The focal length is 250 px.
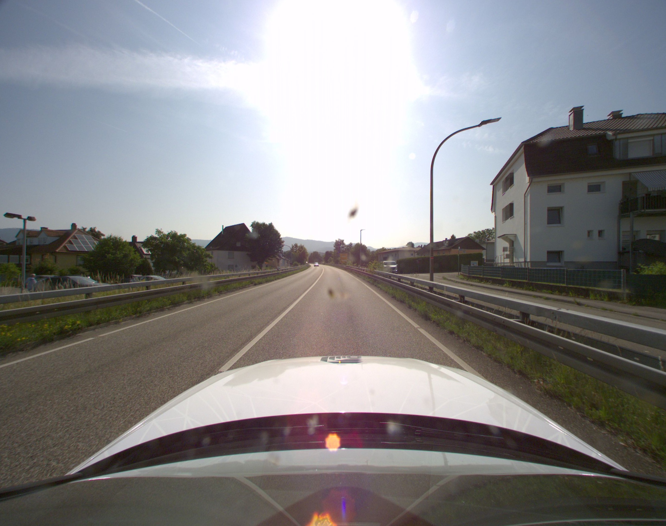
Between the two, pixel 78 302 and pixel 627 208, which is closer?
pixel 78 302

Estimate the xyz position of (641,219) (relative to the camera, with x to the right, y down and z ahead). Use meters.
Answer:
(19.75, -2.70, 16.20)

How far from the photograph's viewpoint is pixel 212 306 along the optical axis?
30.7 feet

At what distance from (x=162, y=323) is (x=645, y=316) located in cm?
1508

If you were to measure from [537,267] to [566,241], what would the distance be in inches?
207

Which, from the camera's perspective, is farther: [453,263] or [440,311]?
[453,263]

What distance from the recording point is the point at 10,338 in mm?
4513

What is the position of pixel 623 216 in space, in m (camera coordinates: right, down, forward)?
(18.73, -2.93, 16.34)

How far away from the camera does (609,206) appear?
54.9ft

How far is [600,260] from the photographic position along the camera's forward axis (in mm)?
16896

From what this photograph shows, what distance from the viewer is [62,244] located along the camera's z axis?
37421mm

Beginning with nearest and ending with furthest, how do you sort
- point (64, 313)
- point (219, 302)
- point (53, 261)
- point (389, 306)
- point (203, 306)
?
1. point (64, 313)
2. point (389, 306)
3. point (203, 306)
4. point (219, 302)
5. point (53, 261)

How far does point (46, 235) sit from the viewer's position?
38361mm

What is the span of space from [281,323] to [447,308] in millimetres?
4024

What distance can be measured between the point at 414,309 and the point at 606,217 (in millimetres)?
18648

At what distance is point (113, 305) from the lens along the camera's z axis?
6922mm

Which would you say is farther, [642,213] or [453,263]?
[453,263]

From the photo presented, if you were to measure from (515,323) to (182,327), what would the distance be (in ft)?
22.6

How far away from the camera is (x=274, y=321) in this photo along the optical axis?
6.42m

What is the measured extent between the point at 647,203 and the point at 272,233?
54.9m

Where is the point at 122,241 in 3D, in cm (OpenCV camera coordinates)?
(-3314, -313, 3839)

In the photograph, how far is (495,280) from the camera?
18.6 metres

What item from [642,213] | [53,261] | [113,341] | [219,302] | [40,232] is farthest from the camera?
[40,232]
